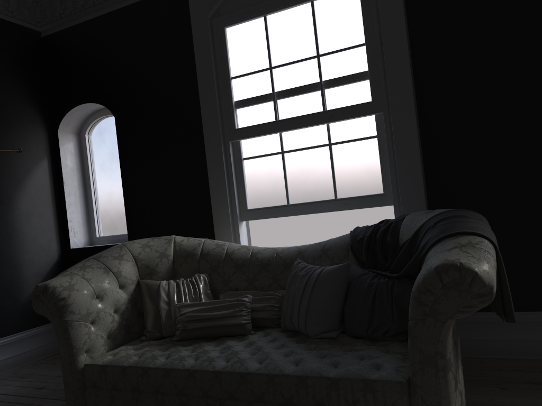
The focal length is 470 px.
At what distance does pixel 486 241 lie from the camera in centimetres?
217

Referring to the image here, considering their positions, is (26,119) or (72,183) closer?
(26,119)

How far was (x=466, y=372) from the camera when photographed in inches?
126

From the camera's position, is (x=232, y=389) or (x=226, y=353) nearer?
(x=232, y=389)

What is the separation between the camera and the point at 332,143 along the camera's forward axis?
3.85 meters

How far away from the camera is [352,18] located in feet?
12.1

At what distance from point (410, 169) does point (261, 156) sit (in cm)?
130

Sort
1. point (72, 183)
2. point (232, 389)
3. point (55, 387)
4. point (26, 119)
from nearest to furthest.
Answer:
point (232, 389) → point (55, 387) → point (26, 119) → point (72, 183)

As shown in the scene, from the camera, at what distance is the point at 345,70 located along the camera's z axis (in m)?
3.72

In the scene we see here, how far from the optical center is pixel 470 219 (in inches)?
95.0

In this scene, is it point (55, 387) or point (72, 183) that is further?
point (72, 183)

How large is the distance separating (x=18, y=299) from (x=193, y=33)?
3.11 meters

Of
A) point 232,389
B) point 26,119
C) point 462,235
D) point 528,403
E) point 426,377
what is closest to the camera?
point 426,377

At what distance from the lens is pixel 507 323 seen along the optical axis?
337cm

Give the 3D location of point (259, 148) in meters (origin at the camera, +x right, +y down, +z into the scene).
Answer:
(-0.10, -0.56, 4.14)

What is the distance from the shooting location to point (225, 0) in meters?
4.14

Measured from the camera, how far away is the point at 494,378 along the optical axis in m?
3.03

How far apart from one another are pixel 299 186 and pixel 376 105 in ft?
2.98

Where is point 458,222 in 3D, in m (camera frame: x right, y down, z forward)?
(0.95, 0.05, 2.38)

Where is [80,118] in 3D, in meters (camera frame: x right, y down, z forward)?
(-2.17, -1.07, 5.33)

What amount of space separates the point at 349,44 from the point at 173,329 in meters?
2.53

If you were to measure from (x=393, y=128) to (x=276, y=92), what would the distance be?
106cm

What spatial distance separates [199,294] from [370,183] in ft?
5.19
